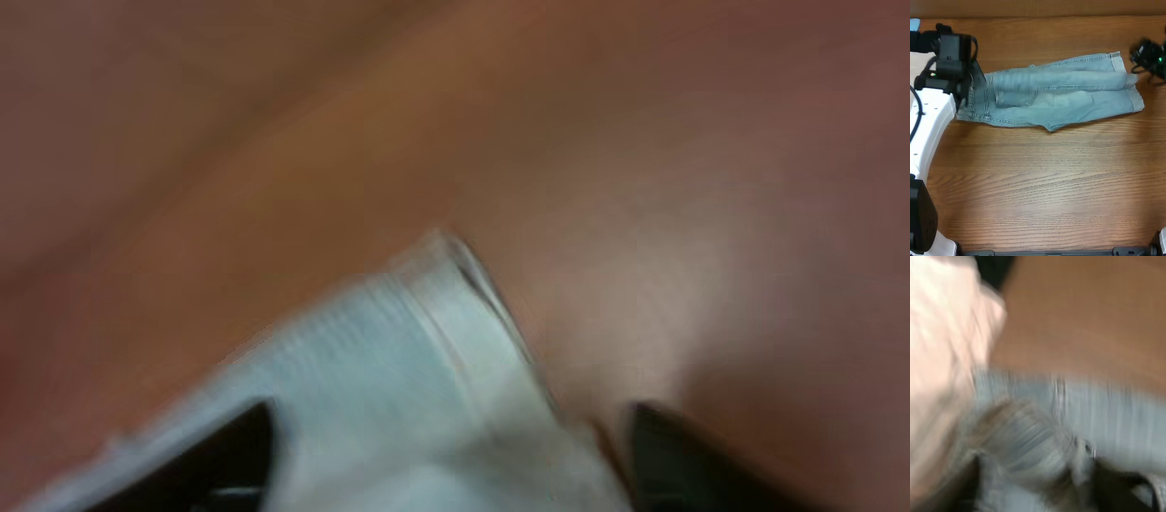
<question>Give me the range from the camera to the pale cuffed hem at pixel [384, 384]. Report lengths in centimeters. Leave out the unit.</question>
<answer>23.5</answer>
<question>depth check: the spot at [851, 199] vs the spot at [101, 317], which is farther</question>
<answer>spot at [101, 317]</answer>
<question>If I'm looking through this camera, how far away is the spot at [644, 188] (centimeters)? Leave out the unit.</question>
<answer>19.4</answer>
<question>How far from the camera would you say the spot at [333, 149] is (centimeters)? Leave out the unit.</question>
<answer>28.2</answer>
<question>The spot at [739, 94] is it farther from camera than the spot at [242, 269]?</question>
<answer>No</answer>
<question>I need to know: is the spot at [78, 331] over 72 cm from the camera?</question>
<answer>No</answer>
<question>Q: distance between the spot at [242, 269] and the pale cuffed hem at pixel [384, 384] (centimeters)? Leave out the unit.</question>
<answer>13.4</answer>
